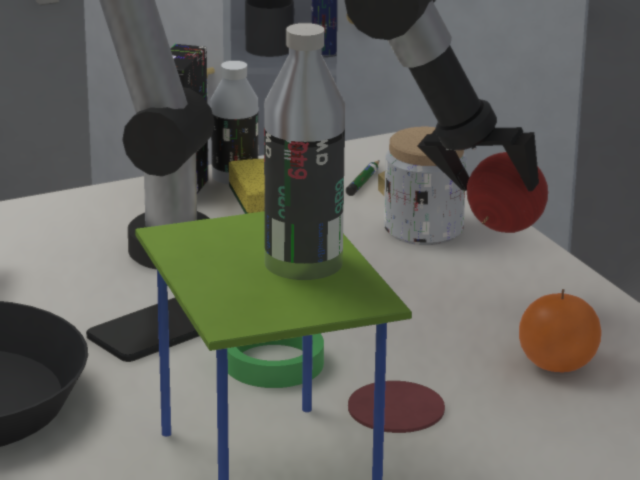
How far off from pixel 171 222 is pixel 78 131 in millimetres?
2264

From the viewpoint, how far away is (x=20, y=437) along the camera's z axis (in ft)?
5.598

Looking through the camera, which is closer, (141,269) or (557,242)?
(141,269)

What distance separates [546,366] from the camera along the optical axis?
181.3 cm

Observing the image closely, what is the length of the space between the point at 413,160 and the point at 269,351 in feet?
1.014

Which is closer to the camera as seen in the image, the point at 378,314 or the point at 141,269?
the point at 378,314

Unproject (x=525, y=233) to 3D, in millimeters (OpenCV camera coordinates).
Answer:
(231, -7, 2125)

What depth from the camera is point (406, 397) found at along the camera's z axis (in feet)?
5.839

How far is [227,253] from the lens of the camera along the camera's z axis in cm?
160.8

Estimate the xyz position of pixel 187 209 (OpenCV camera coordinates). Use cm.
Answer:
(-14.2, -3.3, 202.4)

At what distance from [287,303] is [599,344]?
42.2 centimetres

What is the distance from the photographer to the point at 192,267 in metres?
1.582

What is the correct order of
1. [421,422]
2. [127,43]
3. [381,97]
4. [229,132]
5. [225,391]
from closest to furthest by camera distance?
[225,391]
[421,422]
[127,43]
[229,132]
[381,97]

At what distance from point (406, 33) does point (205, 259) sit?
13.20 inches

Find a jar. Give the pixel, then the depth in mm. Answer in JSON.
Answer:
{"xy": [420, 193], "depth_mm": 2062}

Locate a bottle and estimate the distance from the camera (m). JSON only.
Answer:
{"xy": [304, 163], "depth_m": 1.519}

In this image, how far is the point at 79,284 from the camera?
6.551 ft

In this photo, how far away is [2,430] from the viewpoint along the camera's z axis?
167.8cm

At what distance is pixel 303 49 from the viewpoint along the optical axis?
4.911 ft
